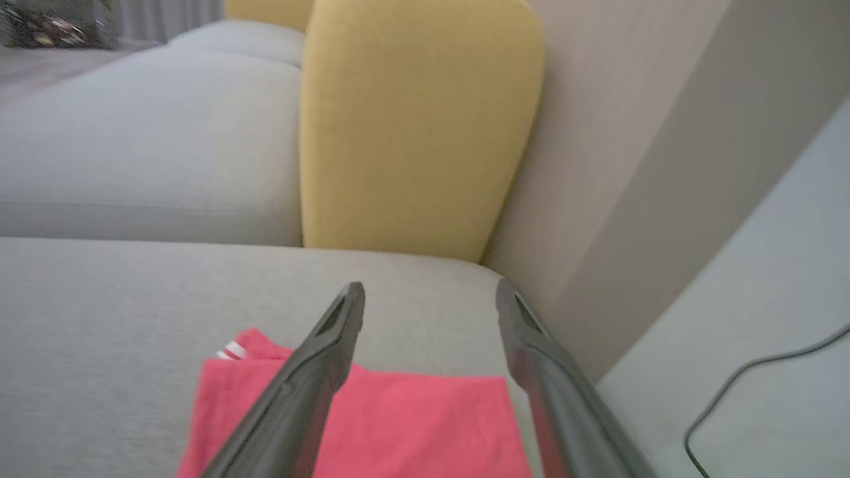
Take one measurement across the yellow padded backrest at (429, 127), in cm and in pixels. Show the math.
Real size ≈ 30.0 cm
Edges: (301, 122), (529, 132)
Size in pixels = √((529 - 301)² + (132 - 122)²) = 228 px
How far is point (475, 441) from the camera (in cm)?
21.7
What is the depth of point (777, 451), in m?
0.396
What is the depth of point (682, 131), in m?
0.317
